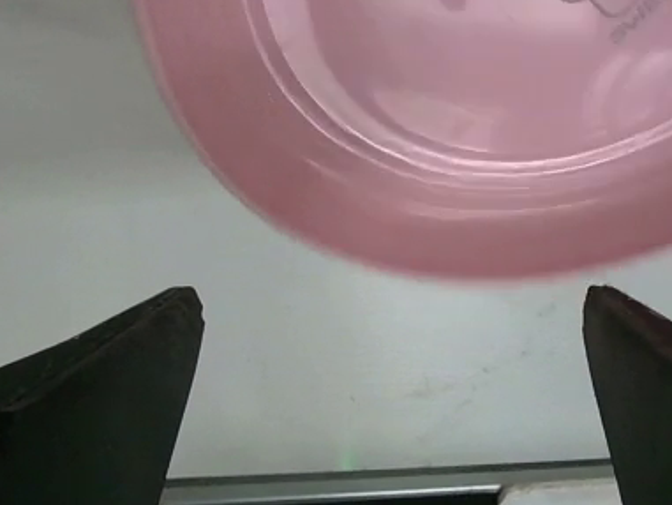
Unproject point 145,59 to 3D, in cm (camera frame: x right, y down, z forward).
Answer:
(-4.6, -4.7, 17.0)

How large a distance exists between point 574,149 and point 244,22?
0.104m

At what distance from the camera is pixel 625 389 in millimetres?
115

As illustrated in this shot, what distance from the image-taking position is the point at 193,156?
197 millimetres

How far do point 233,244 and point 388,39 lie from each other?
9.1cm

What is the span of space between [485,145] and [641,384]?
0.349 feet

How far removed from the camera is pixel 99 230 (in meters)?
0.219

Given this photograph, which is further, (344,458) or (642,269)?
(344,458)

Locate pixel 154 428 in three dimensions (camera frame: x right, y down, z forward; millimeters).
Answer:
(-32, 31, 127)

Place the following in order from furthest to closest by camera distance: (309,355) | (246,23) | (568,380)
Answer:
(568,380) → (309,355) → (246,23)

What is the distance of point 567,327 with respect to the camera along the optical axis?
0.289 meters

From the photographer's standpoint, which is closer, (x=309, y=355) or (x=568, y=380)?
(x=309, y=355)

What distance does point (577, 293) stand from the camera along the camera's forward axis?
270 mm

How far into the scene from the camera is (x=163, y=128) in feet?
0.617

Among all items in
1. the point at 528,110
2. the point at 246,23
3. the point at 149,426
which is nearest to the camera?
the point at 149,426

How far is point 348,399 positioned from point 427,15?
8.03 inches

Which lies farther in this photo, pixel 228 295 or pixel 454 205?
pixel 228 295

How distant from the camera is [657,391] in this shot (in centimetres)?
9.9

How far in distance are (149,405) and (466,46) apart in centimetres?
11.2

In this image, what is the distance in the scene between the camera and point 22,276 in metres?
0.234

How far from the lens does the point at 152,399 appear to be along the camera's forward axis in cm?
12.6

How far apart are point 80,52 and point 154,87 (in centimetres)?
1.8

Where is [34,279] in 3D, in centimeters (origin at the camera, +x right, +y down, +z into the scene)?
(-9.7, 0.9, 23.6)
